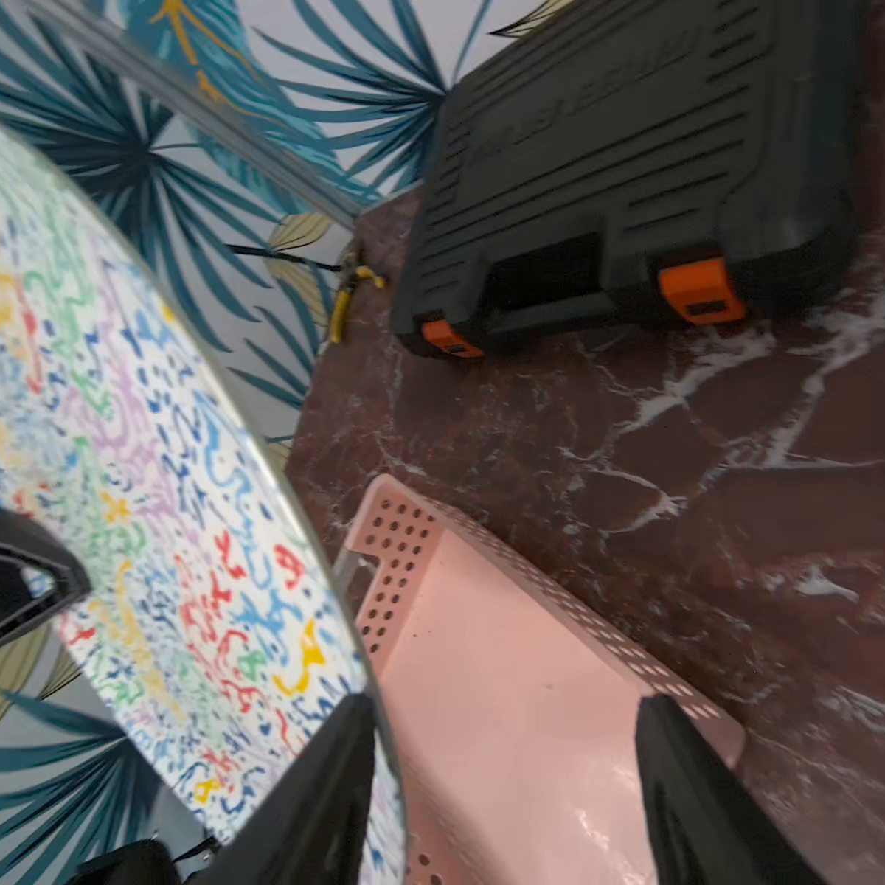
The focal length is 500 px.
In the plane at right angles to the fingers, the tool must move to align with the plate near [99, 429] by 4.6 inches left and 1.0 inches up.
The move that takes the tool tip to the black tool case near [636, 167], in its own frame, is 3.2 inches right, 3.5 inches up and 11.5 inches forward.
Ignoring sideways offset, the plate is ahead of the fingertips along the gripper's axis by 2.5 inches.
